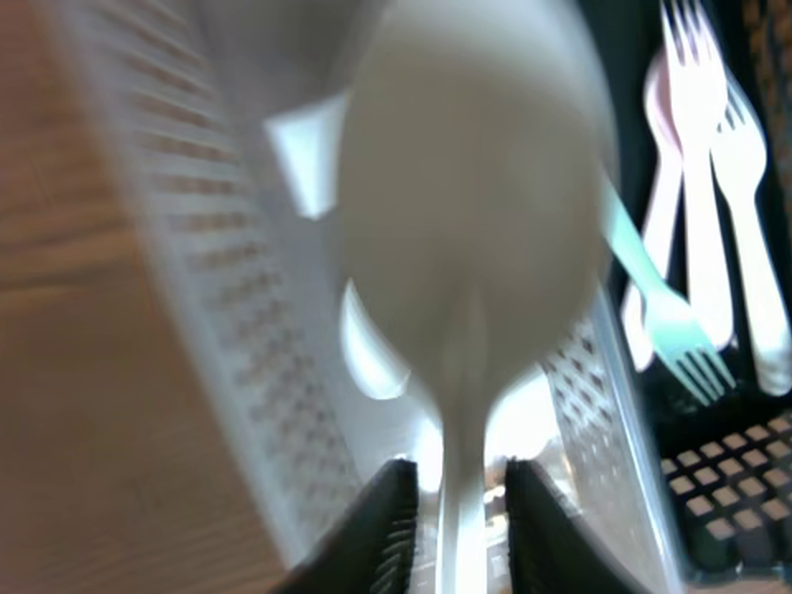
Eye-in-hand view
- I'd like the distance from the camera to the handle located at (764, 299). [centimetres]
- Approximately 26.0 cm
- How far is the handle located at (764, 299) displaced sideways from the gripper fingers, in centimetres?
- Right by 15.2 cm
